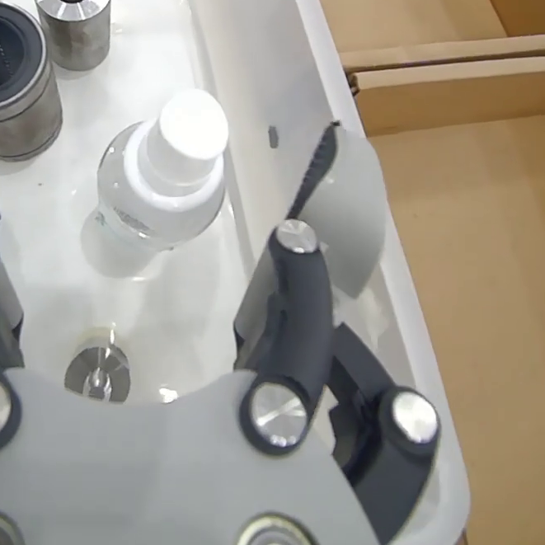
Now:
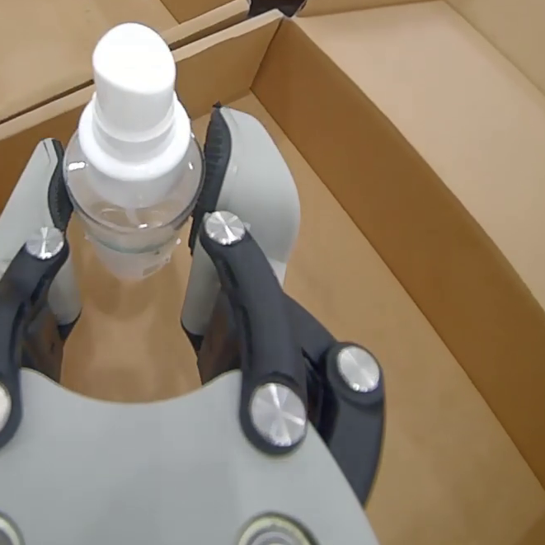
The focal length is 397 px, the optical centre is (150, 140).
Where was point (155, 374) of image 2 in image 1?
[445, 334]
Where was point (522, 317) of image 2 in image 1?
out of view
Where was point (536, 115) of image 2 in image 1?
out of view
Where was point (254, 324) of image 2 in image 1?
on the gripper
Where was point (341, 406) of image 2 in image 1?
on the gripper
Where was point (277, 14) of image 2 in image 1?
out of view
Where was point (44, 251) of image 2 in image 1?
moved
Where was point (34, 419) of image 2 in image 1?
on the gripper
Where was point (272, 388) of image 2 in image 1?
on the gripper
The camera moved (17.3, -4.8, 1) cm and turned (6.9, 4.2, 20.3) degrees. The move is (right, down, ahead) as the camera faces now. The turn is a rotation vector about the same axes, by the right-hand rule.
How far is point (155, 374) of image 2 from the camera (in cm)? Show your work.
Match in image 1: (445, 334)
Lens distortion: too large to triangulate
Depth ≈ 19.4 cm
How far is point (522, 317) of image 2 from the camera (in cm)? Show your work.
Match in image 1: out of view, so can't triangulate
Depth ≈ 16.0 cm
